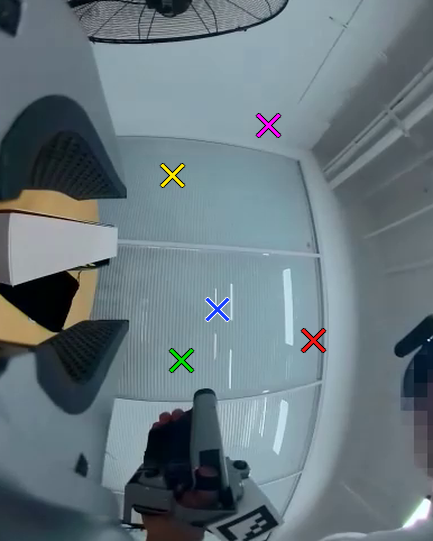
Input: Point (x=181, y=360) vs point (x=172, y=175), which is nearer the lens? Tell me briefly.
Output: I'd say point (x=181, y=360).
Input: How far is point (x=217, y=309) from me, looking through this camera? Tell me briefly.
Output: It's about 1.21 metres away.
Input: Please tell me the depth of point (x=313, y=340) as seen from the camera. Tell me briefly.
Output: Close to 1.34 metres.
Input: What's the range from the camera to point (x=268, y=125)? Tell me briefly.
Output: The depth is 1.46 metres.
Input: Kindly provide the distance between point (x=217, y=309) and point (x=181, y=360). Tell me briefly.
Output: Roughly 0.45 metres.
